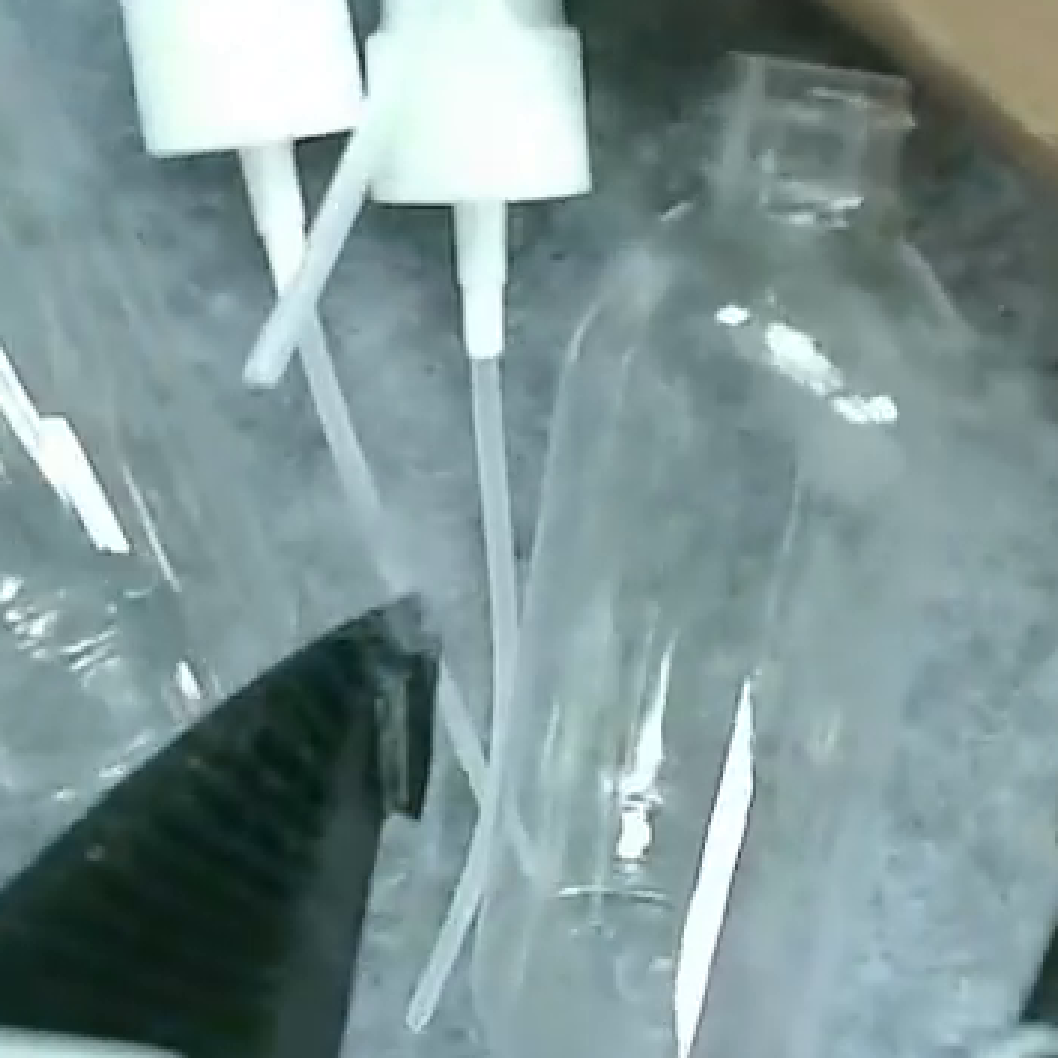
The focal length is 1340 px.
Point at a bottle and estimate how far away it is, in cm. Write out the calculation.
Position in the image: (778, 455)
Edge pixels: (533, 559), (943, 627)
Size in the image = sqrt((943 - 533)^2 + (627 - 559)^2) = 416 px
Physical size ≈ 5.2 cm
Distance = focal length * physical size / size in the image = 1340 * 5.2 / 416 = 16.8 cm
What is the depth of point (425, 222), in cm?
15.5
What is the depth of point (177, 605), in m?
0.168
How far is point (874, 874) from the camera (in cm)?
17.7
